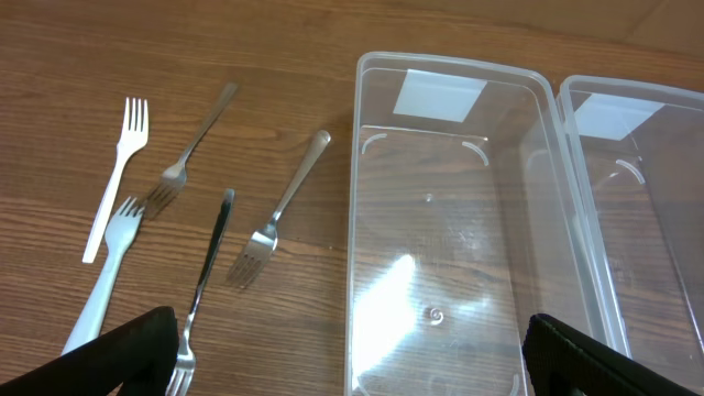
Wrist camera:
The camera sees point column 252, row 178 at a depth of 0.367 m.
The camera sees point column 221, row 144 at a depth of 0.380 m.
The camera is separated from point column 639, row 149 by 0.434 m.
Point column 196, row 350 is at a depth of 0.295 m.
